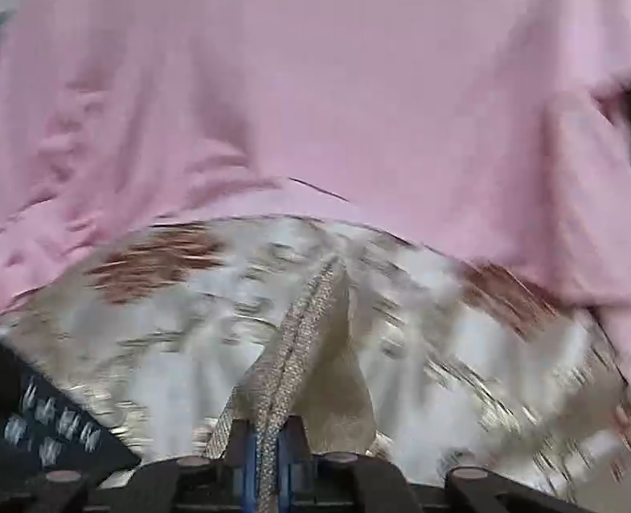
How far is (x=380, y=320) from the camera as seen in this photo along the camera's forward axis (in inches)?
19.89

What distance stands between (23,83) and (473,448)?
96.4 cm

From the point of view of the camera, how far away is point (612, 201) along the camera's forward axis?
0.580m

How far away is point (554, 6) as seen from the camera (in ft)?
2.263

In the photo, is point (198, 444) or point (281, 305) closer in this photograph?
point (198, 444)

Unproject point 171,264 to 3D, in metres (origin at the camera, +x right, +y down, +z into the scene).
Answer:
(-0.146, 0.007, 0.597)

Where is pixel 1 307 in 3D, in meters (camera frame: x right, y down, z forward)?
(-0.399, 0.062, 0.686)

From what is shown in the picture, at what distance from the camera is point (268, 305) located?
540 millimetres

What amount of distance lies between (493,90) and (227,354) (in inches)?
24.95

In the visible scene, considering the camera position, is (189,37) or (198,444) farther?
(189,37)

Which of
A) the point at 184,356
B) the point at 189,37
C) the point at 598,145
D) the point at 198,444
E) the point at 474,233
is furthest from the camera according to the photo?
the point at 189,37

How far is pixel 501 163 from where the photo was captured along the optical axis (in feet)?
2.829

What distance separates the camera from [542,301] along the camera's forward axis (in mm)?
570

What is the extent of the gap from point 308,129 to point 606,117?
448 millimetres

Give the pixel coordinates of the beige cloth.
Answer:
(297, 350)

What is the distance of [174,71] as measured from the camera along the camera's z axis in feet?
3.143

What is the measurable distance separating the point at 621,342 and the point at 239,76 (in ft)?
2.217

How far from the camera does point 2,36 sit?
982mm
